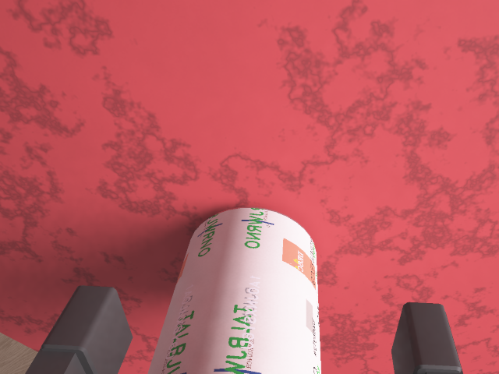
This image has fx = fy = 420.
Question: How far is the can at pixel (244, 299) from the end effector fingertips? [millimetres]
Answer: approx. 57mm

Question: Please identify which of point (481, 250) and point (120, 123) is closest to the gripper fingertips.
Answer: point (120, 123)

